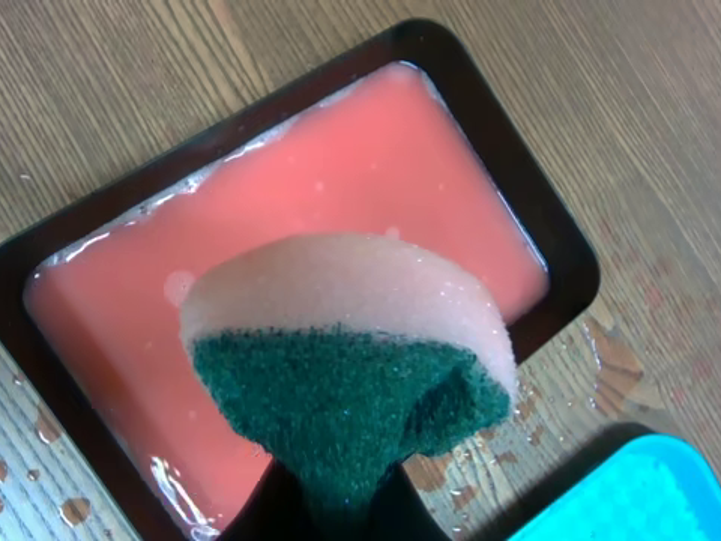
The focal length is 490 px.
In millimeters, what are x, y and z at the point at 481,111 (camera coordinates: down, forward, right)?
(-92, 287, 70)

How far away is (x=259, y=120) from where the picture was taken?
10.05 inches

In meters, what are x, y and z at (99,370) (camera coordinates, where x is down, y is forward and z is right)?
(0.050, 0.235, -0.130)

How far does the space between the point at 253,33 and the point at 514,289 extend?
22.1 centimetres

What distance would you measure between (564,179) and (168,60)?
0.858 feet

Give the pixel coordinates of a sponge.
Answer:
(347, 361)

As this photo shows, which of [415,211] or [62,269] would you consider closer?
[62,269]

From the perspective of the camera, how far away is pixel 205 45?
27.7 cm

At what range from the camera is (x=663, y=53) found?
37.8 centimetres

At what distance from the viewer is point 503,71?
335 millimetres

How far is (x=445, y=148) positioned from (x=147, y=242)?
0.182 meters

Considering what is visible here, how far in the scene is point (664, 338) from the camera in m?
0.346

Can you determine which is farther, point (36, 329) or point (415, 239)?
point (415, 239)

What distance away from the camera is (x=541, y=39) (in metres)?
0.347

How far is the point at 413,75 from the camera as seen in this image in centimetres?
30.2

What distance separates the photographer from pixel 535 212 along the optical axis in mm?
296

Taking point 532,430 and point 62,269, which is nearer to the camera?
point 62,269

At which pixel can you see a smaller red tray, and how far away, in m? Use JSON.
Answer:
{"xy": [302, 181], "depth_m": 0.277}

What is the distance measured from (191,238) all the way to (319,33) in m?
0.150
